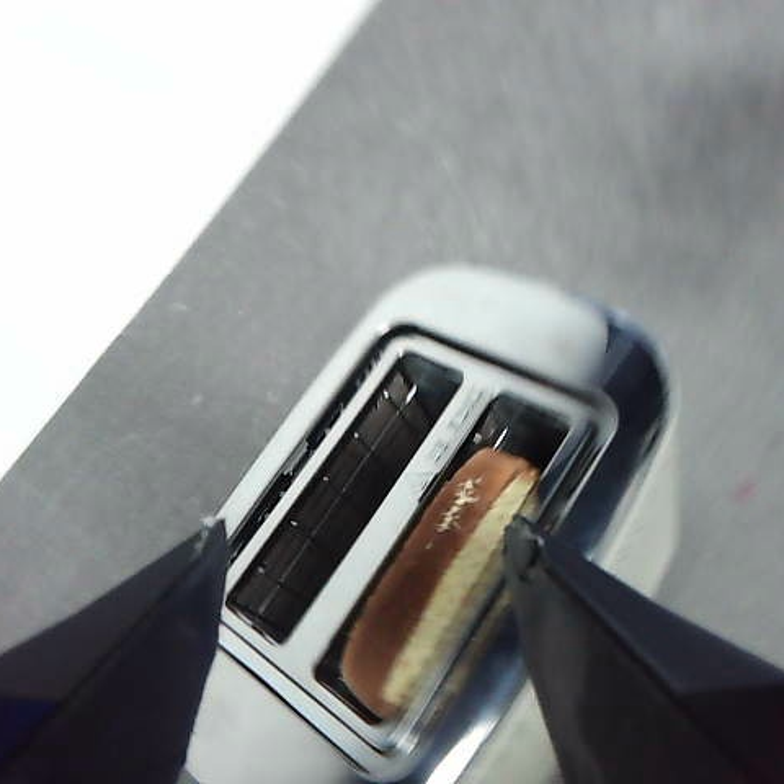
| sideways offset of the slice located at column 446, row 579 from fingertips | 2.4 cm right |
| the slice located at column 446, row 579 above/below tool axis (wrist cam) | 7.0 cm down |
| range to the slice located at column 446, row 579 | 24.1 cm |
